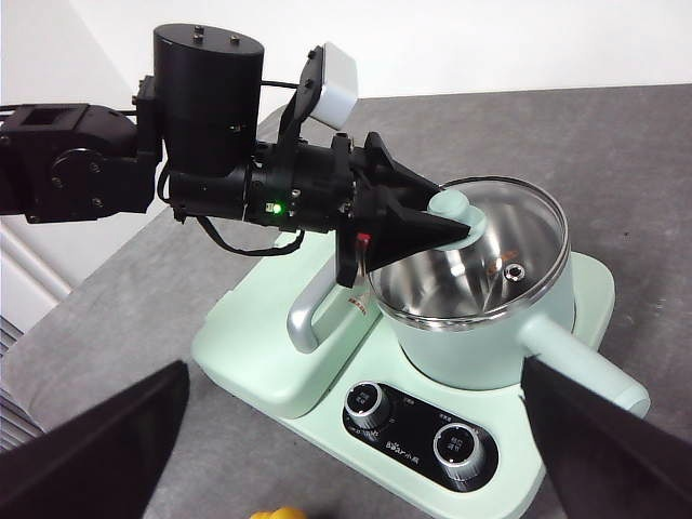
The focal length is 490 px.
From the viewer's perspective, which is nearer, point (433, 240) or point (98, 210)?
point (98, 210)

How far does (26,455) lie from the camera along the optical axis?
7.9 cm

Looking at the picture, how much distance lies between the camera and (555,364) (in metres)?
0.317

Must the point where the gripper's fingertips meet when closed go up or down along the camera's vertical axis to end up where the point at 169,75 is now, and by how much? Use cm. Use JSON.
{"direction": "up", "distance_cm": 12.8}

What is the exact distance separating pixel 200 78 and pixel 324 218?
0.373ft

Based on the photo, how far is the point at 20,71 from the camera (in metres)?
1.241

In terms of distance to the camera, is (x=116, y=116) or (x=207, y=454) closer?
(x=116, y=116)

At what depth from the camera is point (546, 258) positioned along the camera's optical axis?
1.153 feet

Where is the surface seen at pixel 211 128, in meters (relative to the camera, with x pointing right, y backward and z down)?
(-0.082, -0.281, -0.075)

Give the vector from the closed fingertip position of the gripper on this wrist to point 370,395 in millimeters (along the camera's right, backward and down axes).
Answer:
(12, -275, 82)

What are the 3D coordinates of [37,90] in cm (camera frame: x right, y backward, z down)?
(-83.3, -128.2, -44.1)

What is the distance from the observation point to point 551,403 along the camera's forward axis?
0.104 meters

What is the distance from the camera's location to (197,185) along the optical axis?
304 millimetres

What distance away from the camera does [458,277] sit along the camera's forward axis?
406mm

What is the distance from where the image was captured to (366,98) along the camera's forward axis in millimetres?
986

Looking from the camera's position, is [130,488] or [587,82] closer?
[130,488]

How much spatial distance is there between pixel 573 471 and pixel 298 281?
1.399 feet

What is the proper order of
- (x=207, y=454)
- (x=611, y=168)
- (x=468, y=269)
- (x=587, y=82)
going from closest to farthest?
1. (x=468, y=269)
2. (x=207, y=454)
3. (x=611, y=168)
4. (x=587, y=82)

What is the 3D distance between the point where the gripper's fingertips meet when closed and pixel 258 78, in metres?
0.217

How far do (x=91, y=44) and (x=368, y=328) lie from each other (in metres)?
1.326

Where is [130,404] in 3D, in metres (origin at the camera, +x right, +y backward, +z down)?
(-0.044, -0.097, 0.029)

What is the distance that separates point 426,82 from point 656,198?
1.560 ft

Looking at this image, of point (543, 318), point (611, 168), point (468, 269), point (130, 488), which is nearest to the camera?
point (130, 488)

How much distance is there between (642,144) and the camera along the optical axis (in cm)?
59.1

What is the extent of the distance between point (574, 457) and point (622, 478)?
0.015 m

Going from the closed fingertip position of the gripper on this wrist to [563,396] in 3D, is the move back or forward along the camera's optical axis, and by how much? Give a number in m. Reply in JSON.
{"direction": "back", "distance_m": 0.024}

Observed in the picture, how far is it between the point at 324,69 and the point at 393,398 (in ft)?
0.867
